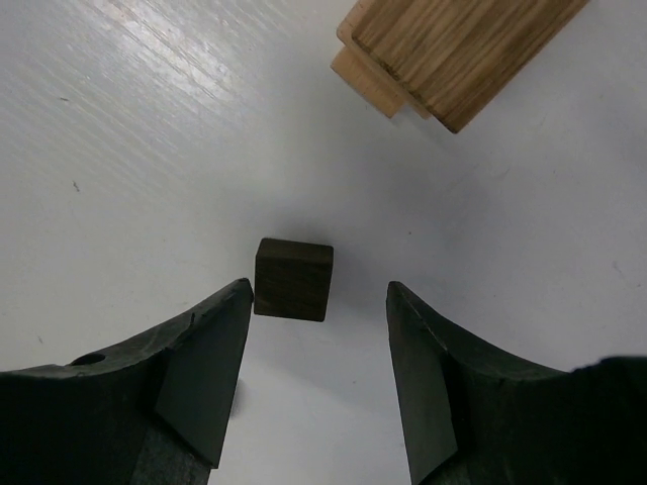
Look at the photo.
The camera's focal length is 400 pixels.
<question>With only the camera's flash lighting them and equally reflective surfaces, which should I tell someone will look brighter, the long brown wood block at 452,53 or the dark brown cube at 293,270?</question>
<answer>the long brown wood block</answer>
<question>Pulled directly away from the camera, would the long brown wood block at 452,53 lead the way ahead of the dark brown cube at 293,270?</question>
<answer>no</answer>
<question>If the picture were mirrored vertically, on which side of the long brown wood block at 452,53 would the dark brown cube at 293,270 show up, right or left?</question>
<answer>left</answer>
<question>If the dark brown cube at 293,270 should be pushed toward the long brown wood block at 452,53, do the fingers go on its left or right side in the camera image?</question>
<answer>left</answer>
